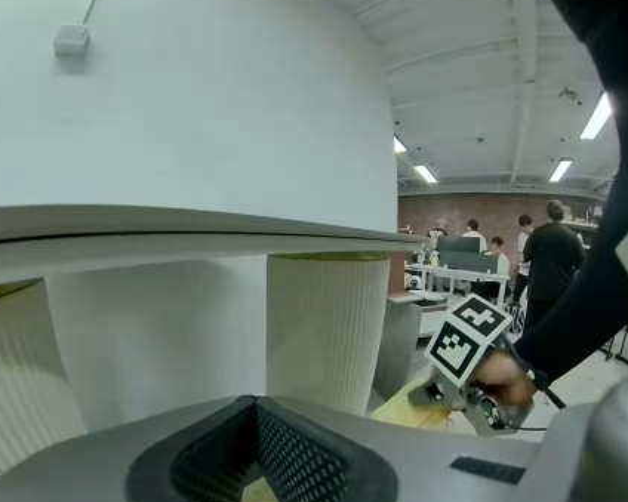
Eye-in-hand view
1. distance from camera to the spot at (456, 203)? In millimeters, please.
5003 mm or so.
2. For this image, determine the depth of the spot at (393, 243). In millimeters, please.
Looks like 354 mm.
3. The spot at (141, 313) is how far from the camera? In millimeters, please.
The spot at (141, 313) sits about 463 mm away.
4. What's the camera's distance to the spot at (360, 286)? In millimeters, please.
Around 415 mm.
